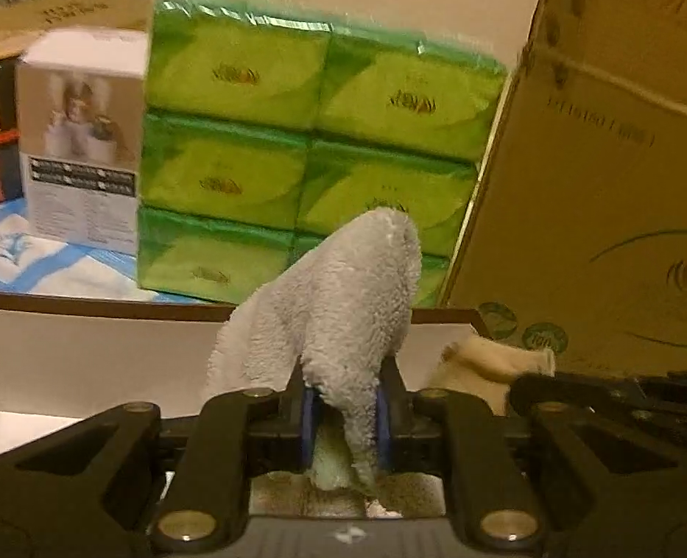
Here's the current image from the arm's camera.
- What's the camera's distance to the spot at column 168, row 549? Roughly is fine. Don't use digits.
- Six centimetres.
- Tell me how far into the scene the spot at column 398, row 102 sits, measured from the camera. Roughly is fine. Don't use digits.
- Thirty-eight centimetres.
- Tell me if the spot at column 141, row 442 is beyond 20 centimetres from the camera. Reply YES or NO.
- NO.
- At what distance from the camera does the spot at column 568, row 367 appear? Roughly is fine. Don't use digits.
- Forty-five centimetres.
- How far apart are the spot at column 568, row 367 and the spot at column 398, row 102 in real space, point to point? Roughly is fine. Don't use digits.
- Twenty-seven centimetres.
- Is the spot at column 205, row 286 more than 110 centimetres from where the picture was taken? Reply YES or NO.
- NO.
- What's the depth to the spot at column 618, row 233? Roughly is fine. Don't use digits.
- Thirty-seven centimetres.
